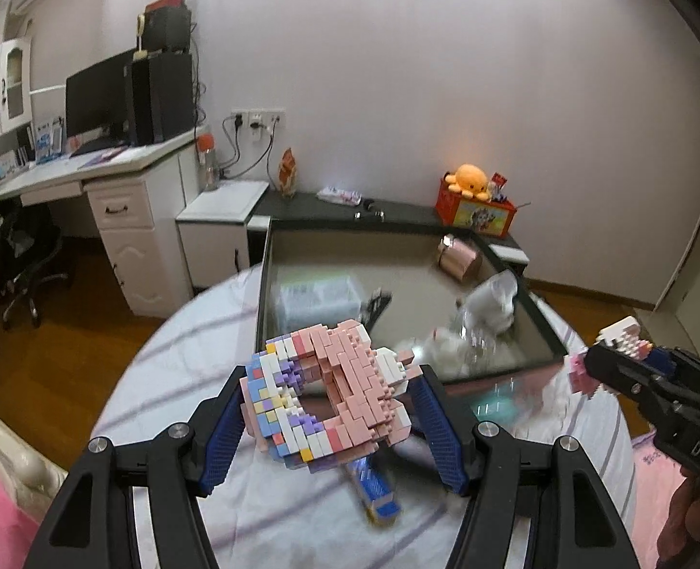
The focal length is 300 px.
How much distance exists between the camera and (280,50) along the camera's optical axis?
3.068 ft

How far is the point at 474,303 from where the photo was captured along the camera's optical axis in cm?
30.8

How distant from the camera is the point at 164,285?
40.92 inches

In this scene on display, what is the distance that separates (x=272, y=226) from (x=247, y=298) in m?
0.09

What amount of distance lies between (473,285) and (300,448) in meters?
0.36

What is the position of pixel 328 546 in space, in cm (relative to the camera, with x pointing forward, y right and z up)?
(13.9, -1.0, -17.2)

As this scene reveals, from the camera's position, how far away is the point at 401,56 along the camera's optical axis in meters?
0.96

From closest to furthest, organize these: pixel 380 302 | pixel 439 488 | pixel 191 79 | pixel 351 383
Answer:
pixel 351 383 → pixel 439 488 → pixel 380 302 → pixel 191 79

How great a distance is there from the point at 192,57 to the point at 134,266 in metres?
0.95

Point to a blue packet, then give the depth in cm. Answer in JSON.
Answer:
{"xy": [376, 493], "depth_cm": 16.6}

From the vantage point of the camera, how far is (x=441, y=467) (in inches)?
3.06

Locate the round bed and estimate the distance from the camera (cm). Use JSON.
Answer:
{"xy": [183, 362], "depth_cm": 23.6}

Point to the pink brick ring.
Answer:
(333, 396)

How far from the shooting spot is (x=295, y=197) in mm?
1275

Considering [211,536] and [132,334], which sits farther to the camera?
[132,334]

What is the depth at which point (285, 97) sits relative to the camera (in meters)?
1.07

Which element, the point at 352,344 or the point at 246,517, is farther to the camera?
the point at 246,517

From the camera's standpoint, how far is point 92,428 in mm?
684

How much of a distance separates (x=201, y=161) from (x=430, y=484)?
1350mm

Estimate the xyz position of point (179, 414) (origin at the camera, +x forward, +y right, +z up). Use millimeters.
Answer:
(196, -137, -105)
